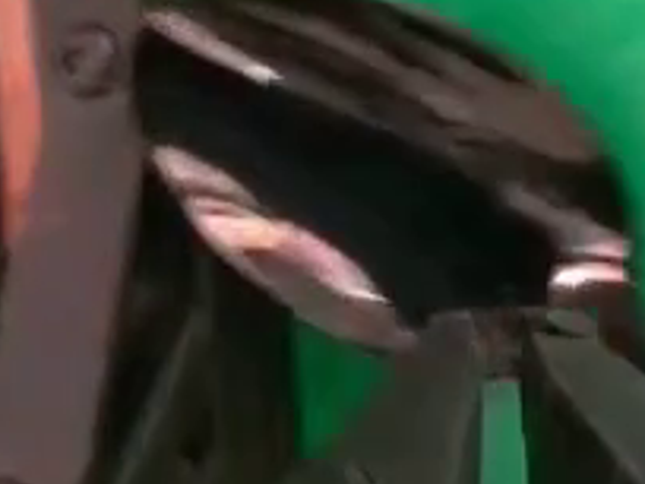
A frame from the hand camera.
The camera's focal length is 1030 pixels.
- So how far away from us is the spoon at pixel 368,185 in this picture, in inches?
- 4.9 inches
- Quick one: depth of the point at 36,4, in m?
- 0.138 meters
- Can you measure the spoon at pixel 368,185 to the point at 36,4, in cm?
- 5.2 centimeters
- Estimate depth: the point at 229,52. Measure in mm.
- 127 millimeters
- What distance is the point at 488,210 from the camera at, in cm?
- 12.0 centimeters
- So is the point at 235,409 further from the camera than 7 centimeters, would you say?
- Yes
